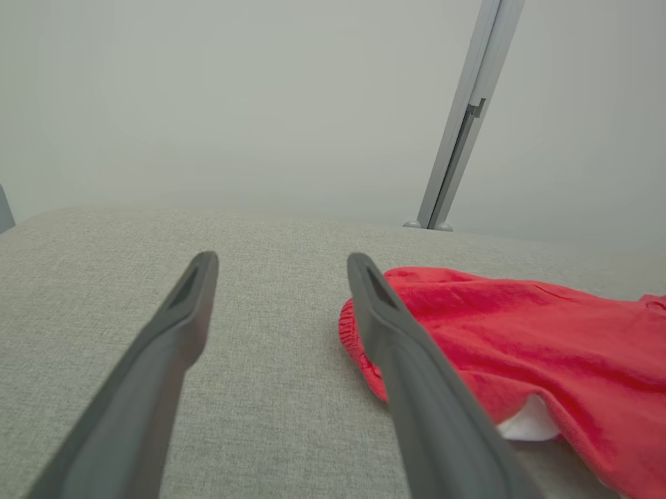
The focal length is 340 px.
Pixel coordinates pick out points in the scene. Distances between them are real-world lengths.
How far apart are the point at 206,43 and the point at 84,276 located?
0.495 m

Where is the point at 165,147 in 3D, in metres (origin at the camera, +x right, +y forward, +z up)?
(-0.351, 0.670, 0.215)

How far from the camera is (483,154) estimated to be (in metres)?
0.709

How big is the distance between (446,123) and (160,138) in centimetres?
57.2

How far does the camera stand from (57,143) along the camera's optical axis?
0.655 meters

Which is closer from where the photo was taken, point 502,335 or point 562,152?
point 502,335

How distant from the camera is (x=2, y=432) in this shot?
16.3 centimetres

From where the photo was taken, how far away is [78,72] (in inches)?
23.03

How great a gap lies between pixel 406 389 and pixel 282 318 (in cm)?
20.8

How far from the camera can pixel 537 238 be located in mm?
815

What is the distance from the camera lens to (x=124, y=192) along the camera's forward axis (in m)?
0.720

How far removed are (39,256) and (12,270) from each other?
29 mm

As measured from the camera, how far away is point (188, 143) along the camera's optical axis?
0.667 m

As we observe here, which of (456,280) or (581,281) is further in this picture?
(581,281)

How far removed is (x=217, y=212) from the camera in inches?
16.85

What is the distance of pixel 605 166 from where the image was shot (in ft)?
2.387

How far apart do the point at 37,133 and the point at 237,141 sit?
445 mm

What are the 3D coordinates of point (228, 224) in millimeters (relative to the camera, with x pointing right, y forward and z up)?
(-127, 400, 30)

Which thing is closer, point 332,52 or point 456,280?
point 456,280

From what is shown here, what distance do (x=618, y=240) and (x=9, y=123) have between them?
1372 mm

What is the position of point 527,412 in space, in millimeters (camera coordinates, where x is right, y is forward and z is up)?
(110, 206, -92)

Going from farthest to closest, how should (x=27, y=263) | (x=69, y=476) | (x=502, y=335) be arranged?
(x=27, y=263) → (x=502, y=335) → (x=69, y=476)

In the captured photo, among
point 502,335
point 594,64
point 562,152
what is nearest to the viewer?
point 502,335
